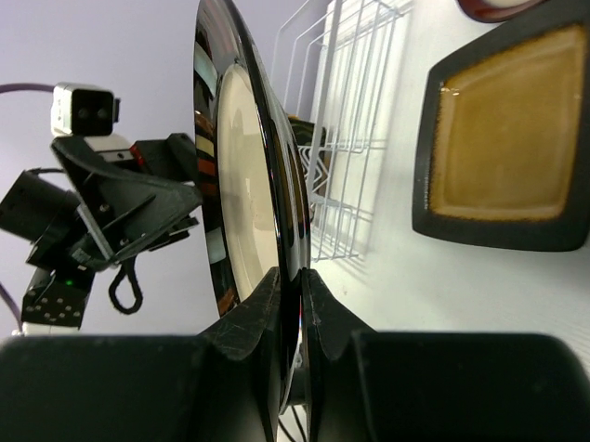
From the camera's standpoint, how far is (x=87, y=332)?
800 mm

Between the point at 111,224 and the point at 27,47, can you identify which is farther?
the point at 27,47

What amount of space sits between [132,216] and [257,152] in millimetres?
122

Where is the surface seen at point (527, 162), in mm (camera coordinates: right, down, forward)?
(196, -49, 307)

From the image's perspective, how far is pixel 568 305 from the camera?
271 mm

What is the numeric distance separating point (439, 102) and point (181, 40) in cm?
58.2

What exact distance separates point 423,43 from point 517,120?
0.208 metres

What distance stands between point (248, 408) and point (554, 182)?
0.309 m

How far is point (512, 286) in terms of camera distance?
0.317 m

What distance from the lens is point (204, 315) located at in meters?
0.880

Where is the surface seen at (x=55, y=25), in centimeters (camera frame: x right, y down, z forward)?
(-45.4, -37.1, 68.1)

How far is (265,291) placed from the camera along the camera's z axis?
0.363ft

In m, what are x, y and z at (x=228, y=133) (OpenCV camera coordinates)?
(-0.045, -0.059, 0.246)

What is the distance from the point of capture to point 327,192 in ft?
2.284

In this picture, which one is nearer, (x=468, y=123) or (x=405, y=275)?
(x=468, y=123)

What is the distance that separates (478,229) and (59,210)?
380 mm

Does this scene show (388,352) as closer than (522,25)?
Yes

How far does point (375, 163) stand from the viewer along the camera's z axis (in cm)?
55.5

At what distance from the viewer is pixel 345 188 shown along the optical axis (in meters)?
0.642

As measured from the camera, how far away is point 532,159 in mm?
302

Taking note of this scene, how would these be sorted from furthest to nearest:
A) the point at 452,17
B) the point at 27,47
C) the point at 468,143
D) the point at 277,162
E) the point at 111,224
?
1. the point at 27,47
2. the point at 452,17
3. the point at 468,143
4. the point at 111,224
5. the point at 277,162

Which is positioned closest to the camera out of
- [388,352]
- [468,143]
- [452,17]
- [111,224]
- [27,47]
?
[388,352]

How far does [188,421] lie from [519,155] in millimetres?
354
